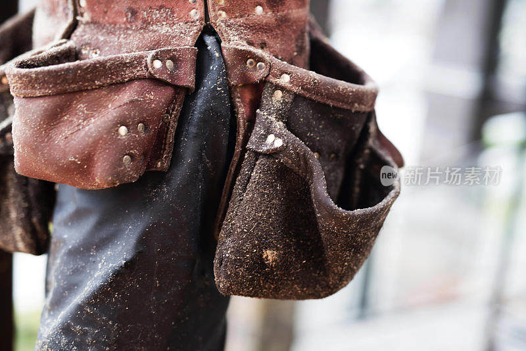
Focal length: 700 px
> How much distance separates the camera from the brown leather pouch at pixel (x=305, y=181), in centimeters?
approx. 73.4 centimeters
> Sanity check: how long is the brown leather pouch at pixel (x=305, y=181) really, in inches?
approx. 10.6 inches
